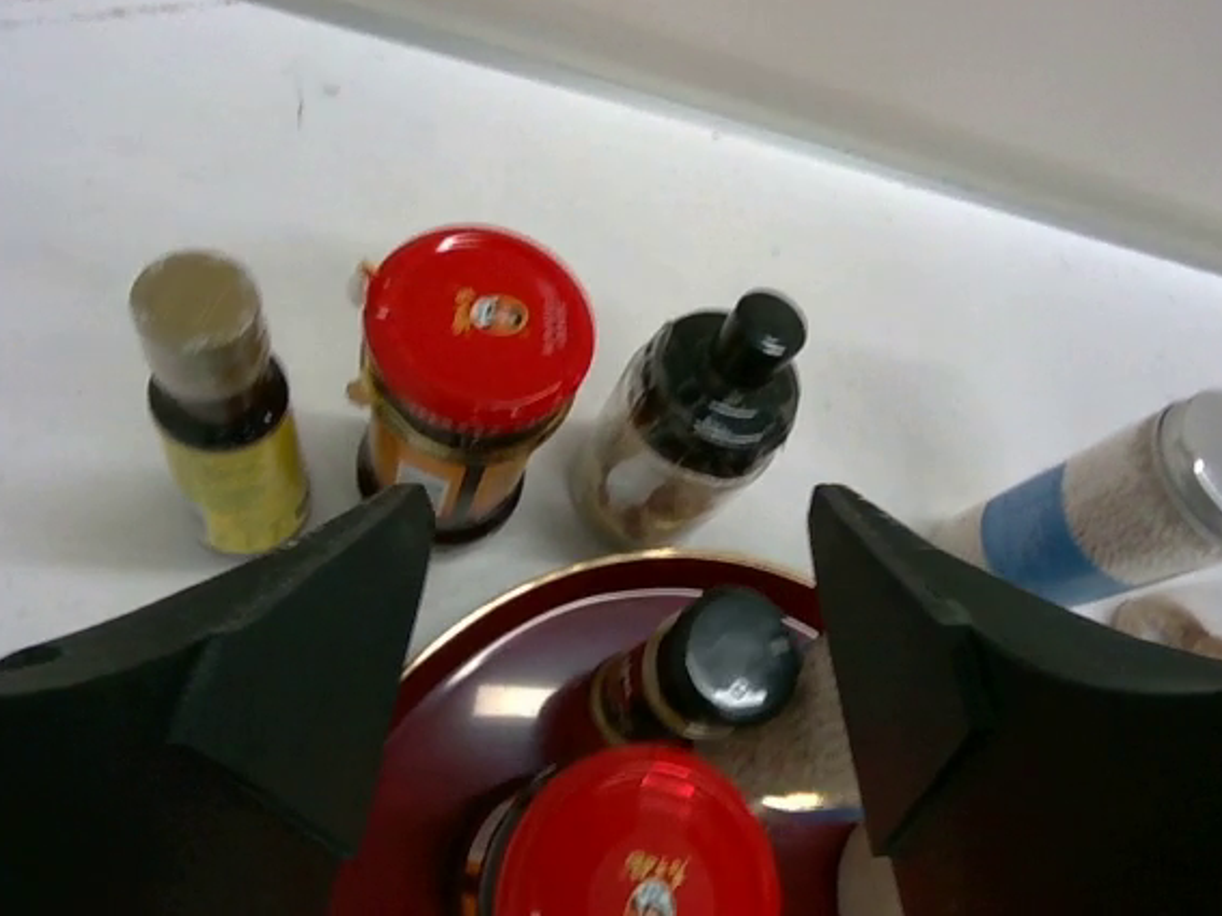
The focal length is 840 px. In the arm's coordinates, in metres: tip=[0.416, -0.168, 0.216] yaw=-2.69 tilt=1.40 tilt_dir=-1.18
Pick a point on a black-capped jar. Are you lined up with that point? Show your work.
Black-capped jar: pixel (714, 673)
Where the gripper would land, going straight down: (452, 699)
Gap right in the picture ≈ 0.060 m
Gap up in the picture ≈ -0.007 m (measured parallel to the ground, though from here the point appears above the landing spot)
Picture right, in the arm's axes = (cos(yaw), sin(yaw)) = (cos(-2.69), sin(-2.69)) = (-0.900, -0.436)
Picture up, in the arm's axes = (-sin(yaw), cos(yaw)) = (0.436, -0.900)
Move = gap right * picture right + gap up * picture up = 0.060 * (-0.900, -0.436) + (-0.007) * (0.436, -0.900) = (-0.057, -0.020) m
Target = tip + move = (0.416, -0.168) + (-0.057, -0.020) = (0.359, -0.188) m
Length of the move = sqrt((-0.057)^2 + (-0.020)^2) = 0.060 m
Lined up (within 0.02 m)? 0.060 >= 0.02, so no
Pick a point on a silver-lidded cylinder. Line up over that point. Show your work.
Silver-lidded cylinder: pixel (197, 302)
Where the gripper would land, going straight down: (452, 699)
Gap right in the picture ≈ -0.087 m
Gap up in the picture ≈ 0.059 m
Picture right, in the arm's axes = (cos(yaw), sin(yaw)) = (cos(-2.69), sin(-2.69)) = (-0.900, -0.436)
Picture up, in the arm's axes = (-sin(yaw), cos(yaw)) = (0.436, -0.900)
Move = gap right * picture right + gap up * picture up = -0.087 * (-0.900, -0.436) + 0.059 * (0.436, -0.900) = (0.104, -0.015) m
Target = tip + move = (0.416, -0.168) + (0.104, -0.015) = (0.520, -0.183) m
Length of the move = sqrt(0.104^2 + (-0.015)^2) = 0.105 m
Lined up before the move (within 0.02 m)? 0.105 >= 0.02, so no
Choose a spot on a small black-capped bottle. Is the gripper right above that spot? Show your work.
Small black-capped bottle: pixel (216, 389)
Where the gripper would land, going straight down: (452, 699)
Gap right in the picture ≈ -0.082 m
Gap up in the picture ≈ 0.048 m
Picture right, in the arm's axes = (cos(yaw), sin(yaw)) = (cos(-2.69), sin(-2.69)) = (-0.900, -0.436)
Picture up, in the arm's axes = (-sin(yaw), cos(yaw)) = (0.436, -0.900)
Move = gap right * picture right + gap up * picture up = -0.082 * (-0.900, -0.436) + 0.048 * (0.436, -0.900) = (0.095, -0.007) m
Target = tip + move = (0.416, -0.168) + (0.095, -0.007) = (0.511, -0.175) m
Length of the move = sqrt(0.095^2 + (-0.007)^2) = 0.095 m
Lined up (within 0.02 m)? 0.095 >= 0.02, so no
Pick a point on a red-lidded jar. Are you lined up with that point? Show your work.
Red-lidded jar: pixel (475, 317)
Where the gripper would land, going straight down: (452, 699)
Gap right in the picture ≈ -0.022 m (measured parallel to the ground, though from here the point appears right of the landing spot)
Gap up in the picture ≈ 0.079 m
Picture right, in the arm's axes = (cos(yaw), sin(yaw)) = (cos(-2.69), sin(-2.69)) = (-0.900, -0.436)
Picture up, in the arm's axes = (-sin(yaw), cos(yaw)) = (0.436, -0.900)
Move = gap right * picture right + gap up * picture up = -0.022 * (-0.900, -0.436) + 0.079 * (0.436, -0.900) = (0.054, -0.062) m
Target = tip + move = (0.416, -0.168) + (0.054, -0.062) = (0.470, -0.230) m
Length of the move = sqrt(0.054^2 + (-0.062)^2) = 0.082 m
Lined up (within 0.02 m)? 0.082 >= 0.02, so no
